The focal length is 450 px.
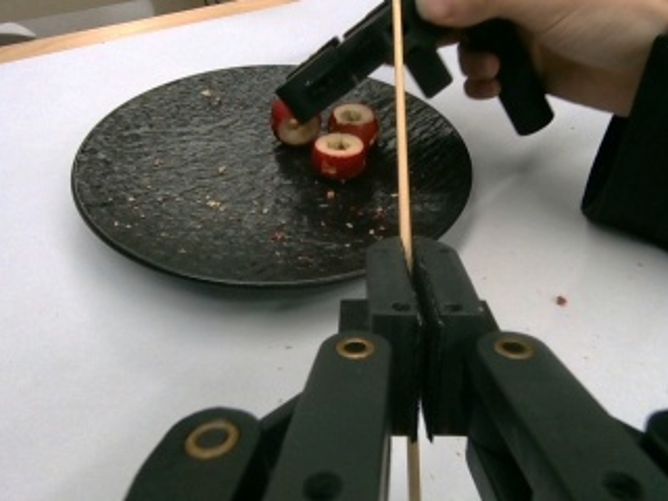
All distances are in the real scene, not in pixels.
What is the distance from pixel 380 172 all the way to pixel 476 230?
63 mm

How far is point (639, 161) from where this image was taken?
211 millimetres

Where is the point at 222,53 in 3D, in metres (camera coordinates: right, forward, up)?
(-0.094, 0.390, 0.168)

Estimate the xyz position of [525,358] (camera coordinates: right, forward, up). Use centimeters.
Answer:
(2.9, 6.7, -1.6)

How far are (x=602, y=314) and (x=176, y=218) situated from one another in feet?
0.670

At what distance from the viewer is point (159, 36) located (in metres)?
0.409

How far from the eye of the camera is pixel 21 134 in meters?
0.290

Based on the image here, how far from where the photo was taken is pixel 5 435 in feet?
0.522

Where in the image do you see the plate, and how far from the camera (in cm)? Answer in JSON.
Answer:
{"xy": [178, 188], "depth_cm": 23.8}

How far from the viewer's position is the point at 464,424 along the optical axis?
7.8 centimetres

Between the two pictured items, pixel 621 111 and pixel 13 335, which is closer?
pixel 13 335

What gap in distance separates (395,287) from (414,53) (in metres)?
0.176

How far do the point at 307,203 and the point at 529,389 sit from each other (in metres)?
0.187

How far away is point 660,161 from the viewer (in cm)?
20.7

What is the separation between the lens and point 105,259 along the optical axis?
0.715 feet

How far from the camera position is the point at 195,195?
0.236 metres

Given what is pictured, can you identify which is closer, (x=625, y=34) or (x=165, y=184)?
(x=625, y=34)

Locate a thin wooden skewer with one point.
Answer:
(399,126)

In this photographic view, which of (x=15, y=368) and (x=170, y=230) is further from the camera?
(x=170, y=230)
